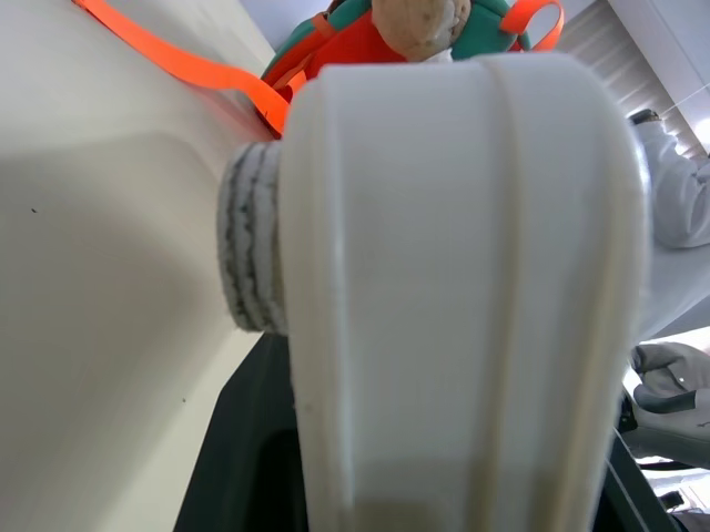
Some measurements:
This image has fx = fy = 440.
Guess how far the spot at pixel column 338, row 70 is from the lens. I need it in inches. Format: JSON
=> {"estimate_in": 2.3}
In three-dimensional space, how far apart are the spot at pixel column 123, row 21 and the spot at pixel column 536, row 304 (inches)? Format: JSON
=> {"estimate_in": 11.1}
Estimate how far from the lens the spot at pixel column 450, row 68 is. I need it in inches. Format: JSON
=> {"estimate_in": 2.2}
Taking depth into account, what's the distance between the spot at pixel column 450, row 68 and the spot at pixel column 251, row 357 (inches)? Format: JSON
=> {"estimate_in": 2.1}
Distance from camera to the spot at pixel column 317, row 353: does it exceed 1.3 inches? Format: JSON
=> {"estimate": true}
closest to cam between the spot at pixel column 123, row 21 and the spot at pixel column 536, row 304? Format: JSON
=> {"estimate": "spot at pixel column 536, row 304"}
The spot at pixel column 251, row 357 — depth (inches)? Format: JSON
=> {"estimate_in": 2.9}
